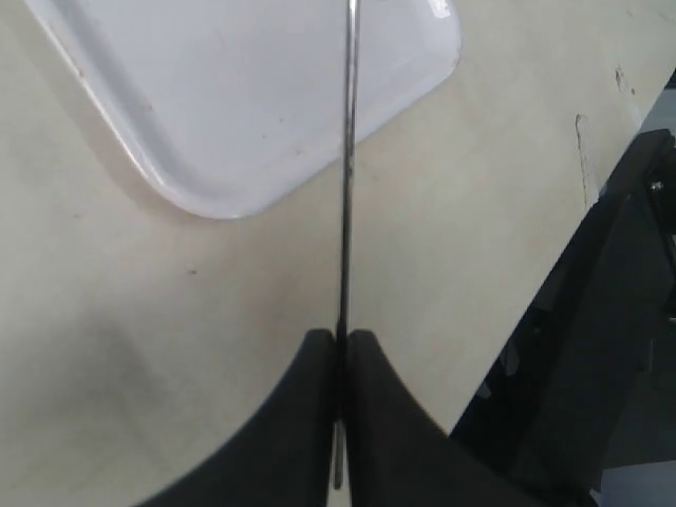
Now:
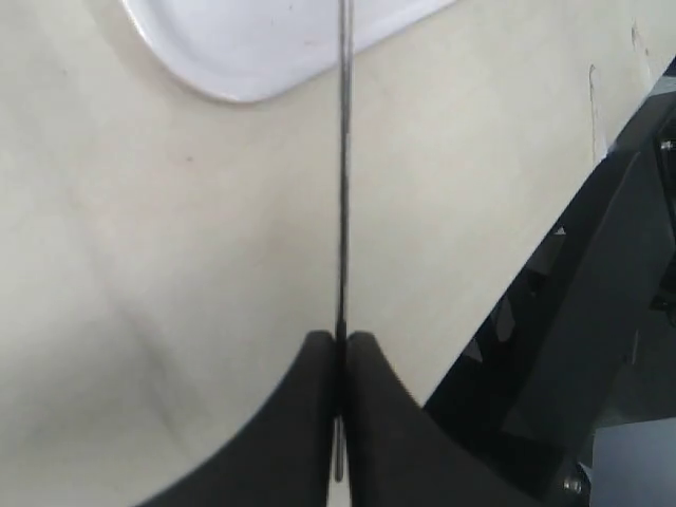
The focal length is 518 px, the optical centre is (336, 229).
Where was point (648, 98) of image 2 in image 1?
[637, 135]
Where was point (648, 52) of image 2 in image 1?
[634, 91]
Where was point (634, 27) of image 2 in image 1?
[618, 70]
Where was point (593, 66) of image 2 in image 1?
[579, 115]
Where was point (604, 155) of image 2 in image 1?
[596, 199]
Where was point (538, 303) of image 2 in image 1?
[542, 342]
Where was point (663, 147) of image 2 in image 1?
[654, 187]
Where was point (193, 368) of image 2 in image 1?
hidden
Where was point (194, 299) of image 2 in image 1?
[207, 403]
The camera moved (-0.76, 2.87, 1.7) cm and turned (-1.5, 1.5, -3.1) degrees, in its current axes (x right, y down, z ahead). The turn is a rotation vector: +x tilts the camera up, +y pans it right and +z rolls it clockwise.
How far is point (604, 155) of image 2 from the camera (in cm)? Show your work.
Same point in image 1: (596, 199)
Lens distortion: small
Without the rotation = (596, 199) rotated by (1.5, -1.5, 3.1) degrees = (581, 199)
Shift in y = 199 - 155 = 44 px
Pixels from centre = 199 - 229 = -30 px
Depth = (focal length * move down - pixels from centre * move ahead) / shift = (518 * 2.87 - (-30) * 1.7) / 44 = (1486.66 - (-51)) / 44 = 1537.66 / 44 = 34.9 cm
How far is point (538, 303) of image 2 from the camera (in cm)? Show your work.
Same point in image 1: (542, 342)
Lens distortion: small
Without the rotation = (542, 342) rotated by (1.5, -1.5, 3.1) degrees = (519, 337)
Shift in y = 337 - 303 = 34 px
Pixels from centre = 337 - 229 = 108 px
Depth = (focal length * move down - pixels from centre * move ahead) / shift = (518 * 2.87 - 108 * 1.7) / 34 = (1486.66 - 183.6) / 34 = 1303.06 / 34 = 38.3 cm
